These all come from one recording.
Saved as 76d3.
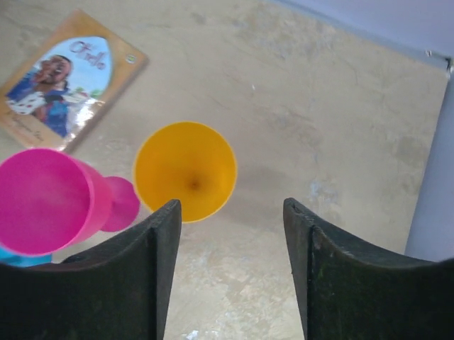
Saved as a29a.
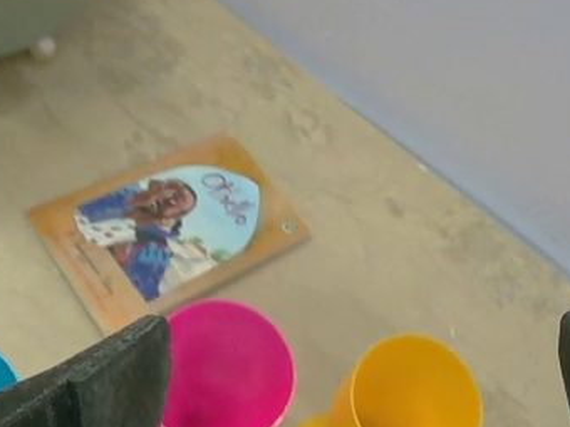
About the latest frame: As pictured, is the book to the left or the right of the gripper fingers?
left

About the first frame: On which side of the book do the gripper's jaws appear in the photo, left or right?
right

